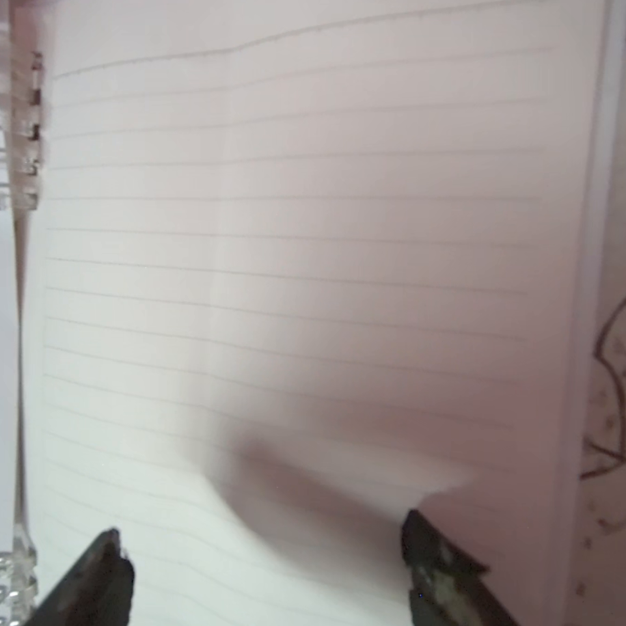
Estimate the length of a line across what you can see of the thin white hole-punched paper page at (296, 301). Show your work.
Real span ≈ 14.0 cm
Opposite edges: (26, 297), (575, 306)
Span in the image = √((575 - 26)² + (306 - 297)²) = 549 px
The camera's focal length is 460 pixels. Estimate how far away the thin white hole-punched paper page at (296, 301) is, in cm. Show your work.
Depth = focal length · real span / span in the image = 460 · 14.0 / 549 = 11.7 cm
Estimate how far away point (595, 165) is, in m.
0.080
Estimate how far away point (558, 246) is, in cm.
8.4
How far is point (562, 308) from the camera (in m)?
0.084
